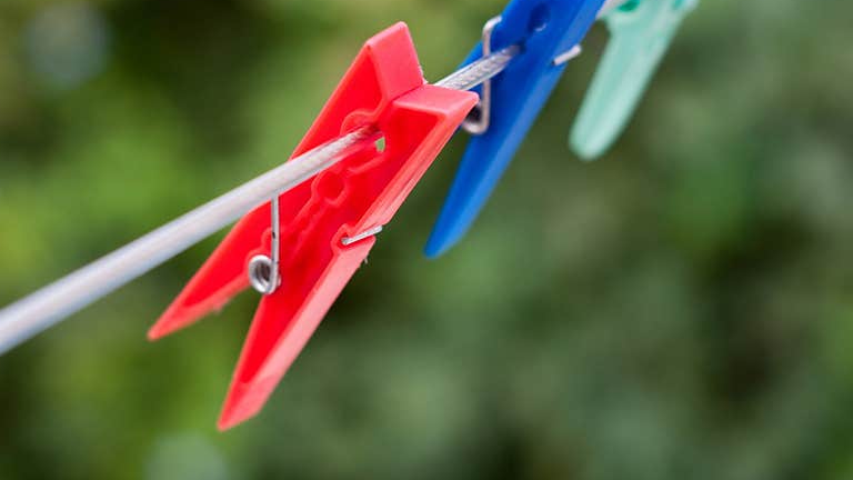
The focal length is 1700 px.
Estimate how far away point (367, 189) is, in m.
0.312
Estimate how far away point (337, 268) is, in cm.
31.4
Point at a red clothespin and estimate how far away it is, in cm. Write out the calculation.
Pixel: (325, 213)
Endpoints: (219, 427), (419, 67)
Apparent span = √((419 - 219)² + (427 - 67)²) = 412 px
Physical span ≈ 7.6 cm
Depth = focal length × physical span / apparent span = 1700 × 7.6 / 412 = 31.4 cm
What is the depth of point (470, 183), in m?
0.352
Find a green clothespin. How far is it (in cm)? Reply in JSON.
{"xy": [644, 18], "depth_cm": 37.5}
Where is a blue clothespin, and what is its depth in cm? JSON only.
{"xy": [525, 75], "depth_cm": 33.8}
